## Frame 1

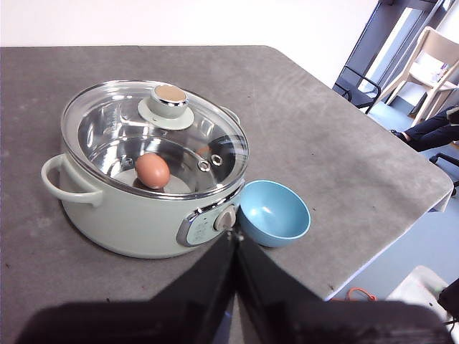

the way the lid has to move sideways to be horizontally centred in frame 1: right.
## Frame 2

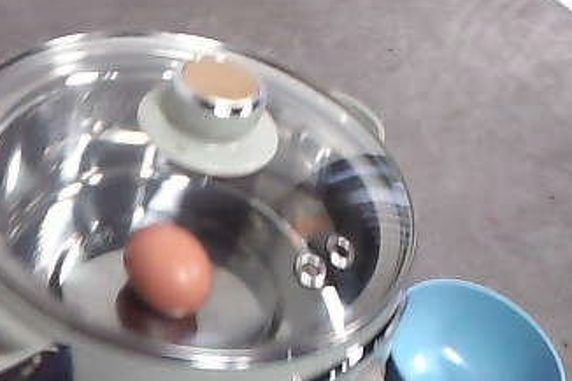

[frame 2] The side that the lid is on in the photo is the left.
